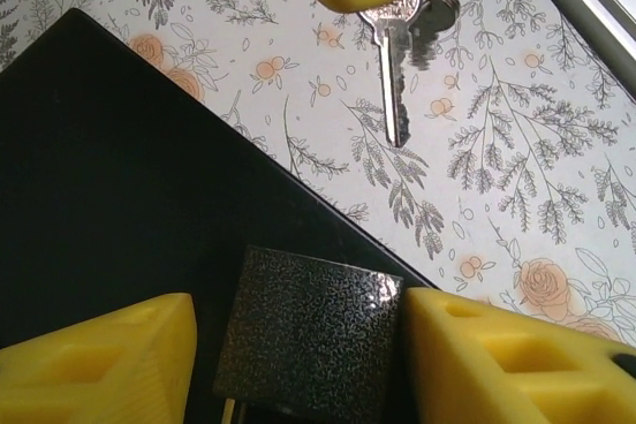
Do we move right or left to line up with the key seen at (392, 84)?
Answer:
right
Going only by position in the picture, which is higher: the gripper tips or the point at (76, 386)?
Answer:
the gripper tips
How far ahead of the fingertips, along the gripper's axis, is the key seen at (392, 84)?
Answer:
about 1.6 cm
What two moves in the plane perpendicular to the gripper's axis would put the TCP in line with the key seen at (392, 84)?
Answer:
right: 1.8 cm; up: 4.4 cm
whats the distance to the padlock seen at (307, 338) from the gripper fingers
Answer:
about 0.9 cm
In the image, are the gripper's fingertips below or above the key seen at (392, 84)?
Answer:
below
